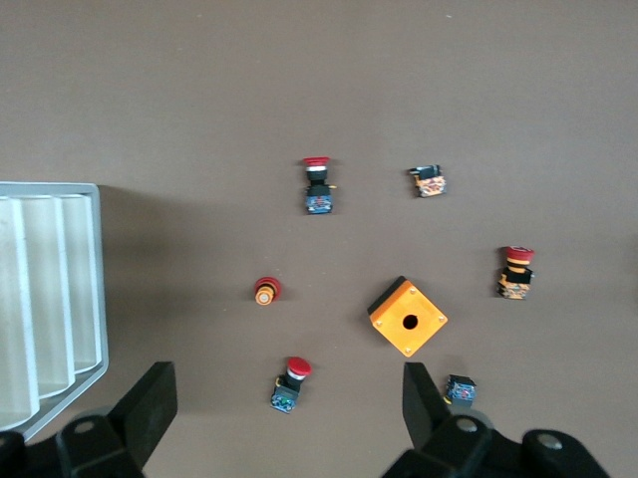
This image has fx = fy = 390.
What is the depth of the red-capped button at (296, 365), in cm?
57.7
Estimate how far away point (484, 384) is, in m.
0.609
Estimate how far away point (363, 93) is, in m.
0.540
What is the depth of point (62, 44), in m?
0.523
